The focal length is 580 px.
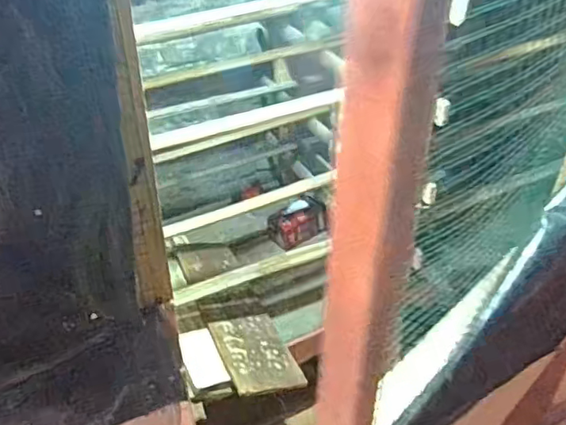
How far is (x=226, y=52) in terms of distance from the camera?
1583 millimetres

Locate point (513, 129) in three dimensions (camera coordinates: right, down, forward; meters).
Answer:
(0.433, -0.156, 1.087)

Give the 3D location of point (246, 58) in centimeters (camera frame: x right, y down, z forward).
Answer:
(-10.2, -42.6, 159.8)

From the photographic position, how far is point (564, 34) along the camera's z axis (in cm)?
93.2

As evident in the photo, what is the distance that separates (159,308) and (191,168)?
107.2 centimetres

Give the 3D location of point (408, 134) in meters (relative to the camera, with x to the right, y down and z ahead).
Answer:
(0.069, -0.043, 0.317)

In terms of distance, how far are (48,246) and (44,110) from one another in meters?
0.141

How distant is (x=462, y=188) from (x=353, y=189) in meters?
0.915

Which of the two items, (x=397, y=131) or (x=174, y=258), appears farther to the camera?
(x=174, y=258)

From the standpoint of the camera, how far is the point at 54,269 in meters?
0.575

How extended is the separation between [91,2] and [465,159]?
90.3cm

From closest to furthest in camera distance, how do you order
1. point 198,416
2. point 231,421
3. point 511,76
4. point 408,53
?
1. point 408,53
2. point 511,76
3. point 198,416
4. point 231,421

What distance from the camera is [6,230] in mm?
510

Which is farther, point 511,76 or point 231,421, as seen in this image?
point 231,421

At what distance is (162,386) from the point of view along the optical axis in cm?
79.2

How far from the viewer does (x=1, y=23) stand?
41.8 centimetres

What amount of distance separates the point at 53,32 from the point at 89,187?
0.462 ft

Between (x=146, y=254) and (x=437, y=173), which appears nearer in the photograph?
(x=146, y=254)

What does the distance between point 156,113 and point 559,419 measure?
1.488 metres

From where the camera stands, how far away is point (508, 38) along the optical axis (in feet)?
3.300

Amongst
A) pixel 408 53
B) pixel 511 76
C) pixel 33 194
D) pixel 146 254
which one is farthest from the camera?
pixel 511 76

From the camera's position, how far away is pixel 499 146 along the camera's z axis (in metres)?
1.118

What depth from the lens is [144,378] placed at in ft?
2.527
